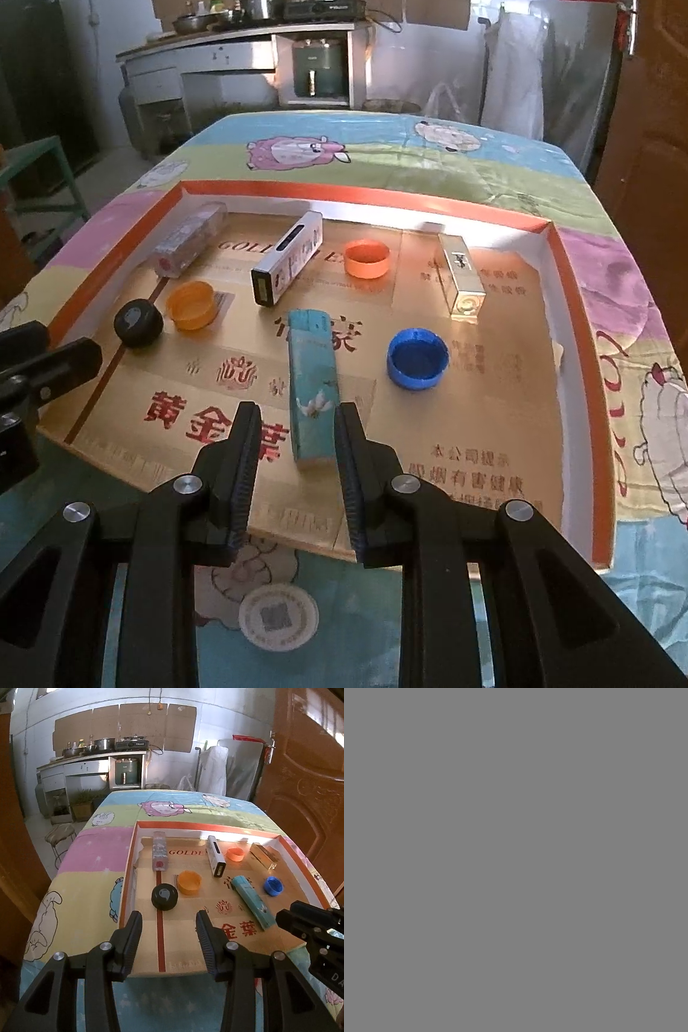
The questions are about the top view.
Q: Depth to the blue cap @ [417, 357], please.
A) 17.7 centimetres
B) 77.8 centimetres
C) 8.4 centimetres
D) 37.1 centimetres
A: A
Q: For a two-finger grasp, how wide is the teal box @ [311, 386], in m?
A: 0.022 metres
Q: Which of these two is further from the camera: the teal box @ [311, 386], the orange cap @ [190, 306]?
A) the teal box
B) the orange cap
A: B
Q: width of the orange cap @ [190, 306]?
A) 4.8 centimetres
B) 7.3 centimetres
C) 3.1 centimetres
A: C
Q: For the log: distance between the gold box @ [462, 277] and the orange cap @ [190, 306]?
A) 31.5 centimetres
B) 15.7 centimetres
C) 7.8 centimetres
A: B
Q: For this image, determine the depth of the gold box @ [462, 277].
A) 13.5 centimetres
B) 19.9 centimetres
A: B
